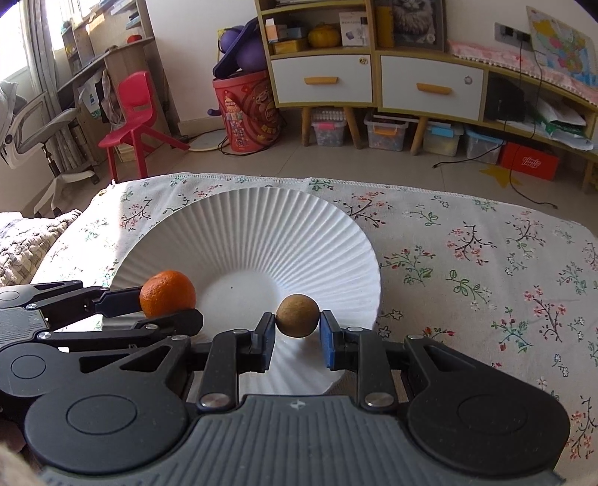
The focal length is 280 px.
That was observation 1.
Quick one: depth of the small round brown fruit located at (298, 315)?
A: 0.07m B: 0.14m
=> B
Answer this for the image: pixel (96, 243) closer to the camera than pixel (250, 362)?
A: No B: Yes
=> A
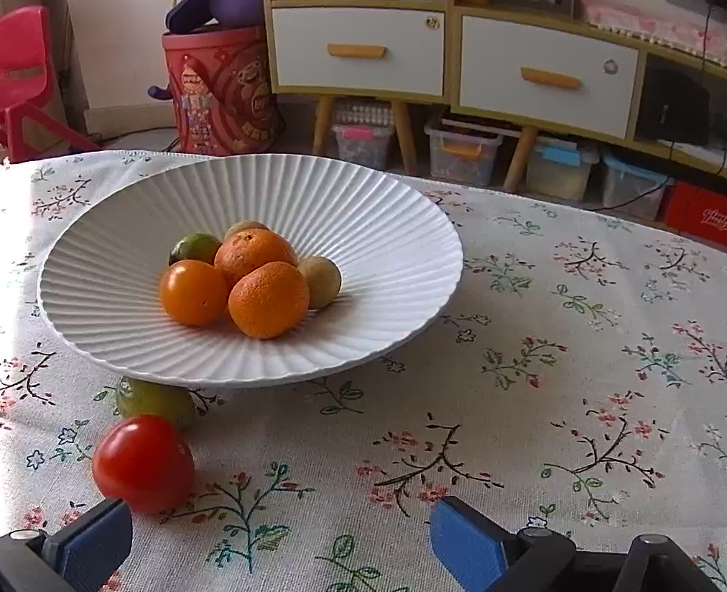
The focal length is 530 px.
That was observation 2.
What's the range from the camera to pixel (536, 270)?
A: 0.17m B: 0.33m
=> B
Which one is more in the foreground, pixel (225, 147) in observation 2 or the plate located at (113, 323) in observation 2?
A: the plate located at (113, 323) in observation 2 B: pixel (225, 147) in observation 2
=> A
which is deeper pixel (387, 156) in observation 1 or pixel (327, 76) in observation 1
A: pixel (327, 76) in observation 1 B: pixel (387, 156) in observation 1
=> B
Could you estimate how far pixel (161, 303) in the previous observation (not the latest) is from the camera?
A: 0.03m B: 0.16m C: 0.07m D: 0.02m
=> B
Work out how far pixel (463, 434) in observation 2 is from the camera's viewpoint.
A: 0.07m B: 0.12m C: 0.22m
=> C
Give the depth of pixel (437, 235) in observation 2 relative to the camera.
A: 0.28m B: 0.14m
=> A
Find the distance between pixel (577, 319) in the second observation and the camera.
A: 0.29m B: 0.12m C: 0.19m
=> A
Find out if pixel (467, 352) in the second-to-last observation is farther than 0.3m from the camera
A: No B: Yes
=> A
